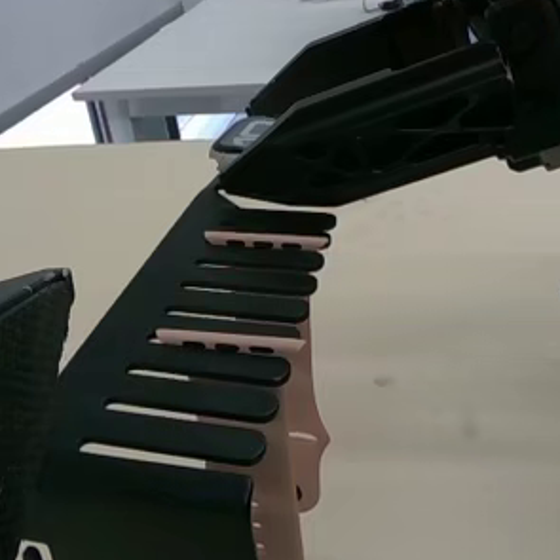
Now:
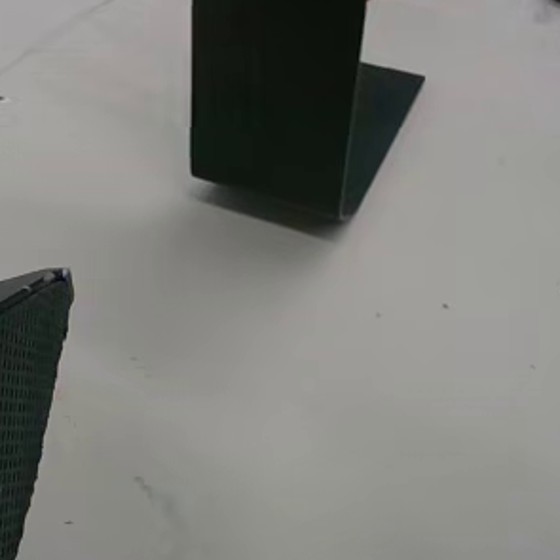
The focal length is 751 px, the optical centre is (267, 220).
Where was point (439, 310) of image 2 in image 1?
out of view
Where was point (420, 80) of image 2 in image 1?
out of view
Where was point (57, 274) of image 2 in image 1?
on the gripper
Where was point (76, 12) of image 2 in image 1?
out of view
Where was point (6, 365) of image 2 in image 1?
on the gripper
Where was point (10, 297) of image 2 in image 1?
on the gripper
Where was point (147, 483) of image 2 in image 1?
out of view
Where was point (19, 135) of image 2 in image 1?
out of view
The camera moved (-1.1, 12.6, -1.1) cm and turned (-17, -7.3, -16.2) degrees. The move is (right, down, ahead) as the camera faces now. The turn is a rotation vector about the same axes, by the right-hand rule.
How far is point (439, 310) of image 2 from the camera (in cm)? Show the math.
Match in image 1: out of view, so can't triangulate
Depth ≈ 22.8 cm
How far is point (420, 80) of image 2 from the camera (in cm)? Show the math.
Match in image 1: out of view, so can't triangulate
Depth ≈ 31.7 cm
